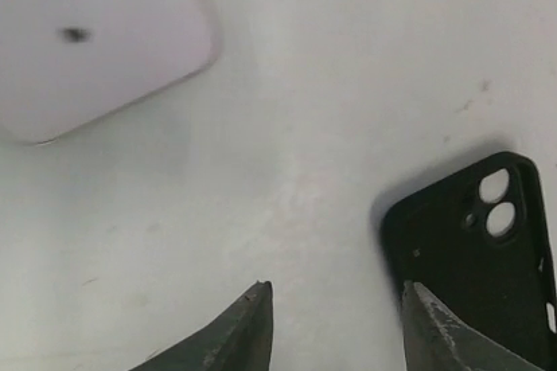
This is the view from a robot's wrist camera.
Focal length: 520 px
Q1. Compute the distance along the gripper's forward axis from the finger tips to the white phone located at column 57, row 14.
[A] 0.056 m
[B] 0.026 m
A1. A

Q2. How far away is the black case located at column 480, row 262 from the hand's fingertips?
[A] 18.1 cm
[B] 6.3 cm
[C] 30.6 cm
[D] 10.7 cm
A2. D

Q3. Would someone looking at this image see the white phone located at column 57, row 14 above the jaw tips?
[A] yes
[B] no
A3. A

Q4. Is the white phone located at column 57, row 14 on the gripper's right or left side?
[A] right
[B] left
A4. B

